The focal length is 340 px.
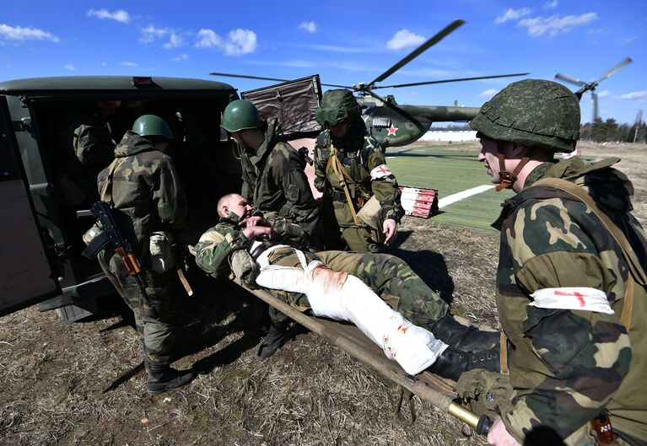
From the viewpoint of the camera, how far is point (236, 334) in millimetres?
3715

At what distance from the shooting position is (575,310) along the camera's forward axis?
110 cm

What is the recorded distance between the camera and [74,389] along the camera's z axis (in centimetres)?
295

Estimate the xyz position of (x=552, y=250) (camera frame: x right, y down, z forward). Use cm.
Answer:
(77, 9, 114)

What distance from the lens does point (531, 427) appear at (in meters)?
1.13

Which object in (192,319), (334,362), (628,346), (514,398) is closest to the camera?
(628,346)

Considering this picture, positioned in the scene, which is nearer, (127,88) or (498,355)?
(498,355)

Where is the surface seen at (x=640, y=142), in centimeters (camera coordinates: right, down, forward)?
(4450, -1124, 4784)

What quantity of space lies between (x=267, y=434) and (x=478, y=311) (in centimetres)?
265

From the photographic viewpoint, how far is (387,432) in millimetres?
2424

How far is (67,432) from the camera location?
2547mm

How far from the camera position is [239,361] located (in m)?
3.27

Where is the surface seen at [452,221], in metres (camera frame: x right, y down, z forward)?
(2.73, -0.04, 7.22)

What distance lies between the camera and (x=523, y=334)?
1.29 m

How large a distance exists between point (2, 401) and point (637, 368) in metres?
4.21

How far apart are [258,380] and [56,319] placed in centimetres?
283

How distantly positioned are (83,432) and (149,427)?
0.47m

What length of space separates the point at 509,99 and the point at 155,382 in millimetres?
3252

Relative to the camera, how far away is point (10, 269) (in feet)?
8.63

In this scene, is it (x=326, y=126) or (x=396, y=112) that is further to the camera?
(x=396, y=112)

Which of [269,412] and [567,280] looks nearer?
[567,280]

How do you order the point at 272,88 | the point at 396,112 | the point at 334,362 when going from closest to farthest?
the point at 334,362 < the point at 272,88 < the point at 396,112

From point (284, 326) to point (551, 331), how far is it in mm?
2577
